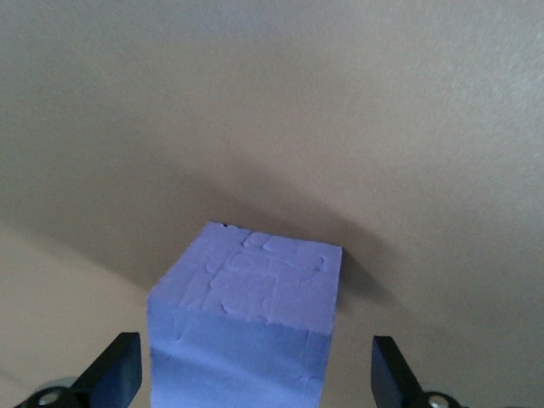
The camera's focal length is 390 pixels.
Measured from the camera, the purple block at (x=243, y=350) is 12.3 cm away.
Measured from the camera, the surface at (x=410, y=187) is 15.2 cm away.
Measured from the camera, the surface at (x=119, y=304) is 20.6 cm away.
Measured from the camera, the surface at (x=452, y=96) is 13.7 cm away.
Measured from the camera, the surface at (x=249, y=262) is 14.9 cm away.
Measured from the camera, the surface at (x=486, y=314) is 16.7 cm away.
